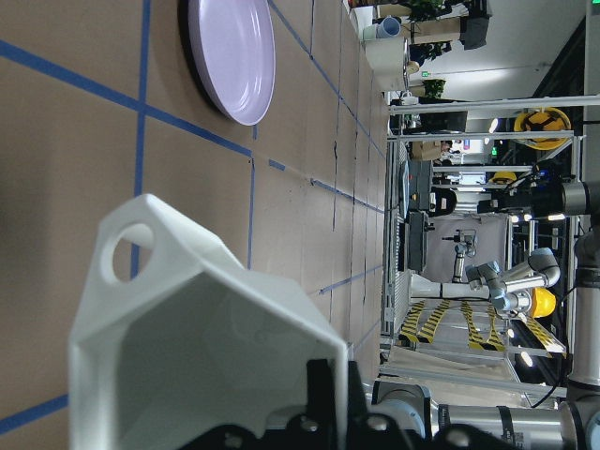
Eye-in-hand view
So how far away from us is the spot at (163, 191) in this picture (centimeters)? ~42.1 centimetres
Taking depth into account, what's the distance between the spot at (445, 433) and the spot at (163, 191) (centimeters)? ~36.8 centimetres
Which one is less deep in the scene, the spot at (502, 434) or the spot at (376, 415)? the spot at (376, 415)
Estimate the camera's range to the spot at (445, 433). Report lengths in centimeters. ~10.7 centimetres
